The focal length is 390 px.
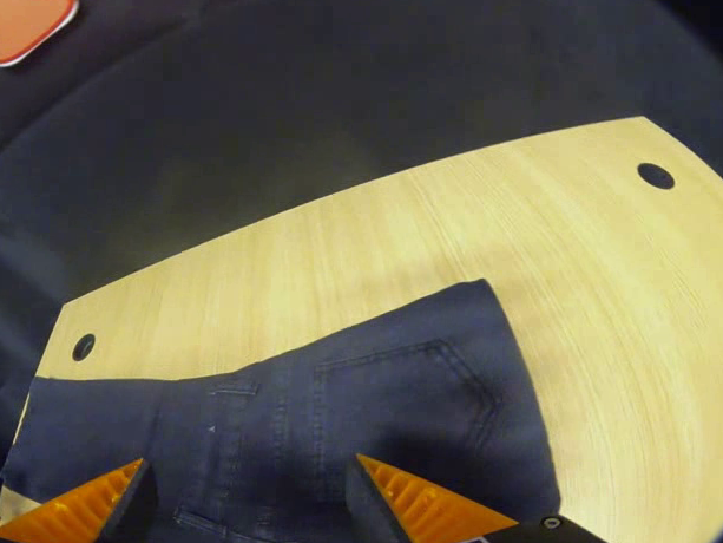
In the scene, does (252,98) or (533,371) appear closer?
(533,371)

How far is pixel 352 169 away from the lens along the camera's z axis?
43.2 centimetres

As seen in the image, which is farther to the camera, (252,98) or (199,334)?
(199,334)

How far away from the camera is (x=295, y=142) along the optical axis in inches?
14.83

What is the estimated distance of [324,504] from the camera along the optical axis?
187mm

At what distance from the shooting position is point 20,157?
258mm

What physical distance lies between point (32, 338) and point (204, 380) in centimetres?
46.3

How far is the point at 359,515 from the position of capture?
113mm

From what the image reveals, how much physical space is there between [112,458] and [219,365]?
0.524 feet

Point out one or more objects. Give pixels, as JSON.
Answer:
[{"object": "wooden tabletop", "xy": [639, 346]}]

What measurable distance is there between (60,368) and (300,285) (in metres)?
0.394

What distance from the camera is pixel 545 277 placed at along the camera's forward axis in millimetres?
322

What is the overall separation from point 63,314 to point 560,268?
2.342 ft

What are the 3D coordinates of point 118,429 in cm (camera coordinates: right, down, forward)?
(-23.6, 18.2, 28.9)

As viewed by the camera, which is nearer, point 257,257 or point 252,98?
point 252,98

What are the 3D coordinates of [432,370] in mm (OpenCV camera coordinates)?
(46, 66, 224)

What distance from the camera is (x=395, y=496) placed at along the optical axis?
108 mm

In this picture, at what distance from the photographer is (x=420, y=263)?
37.3 centimetres
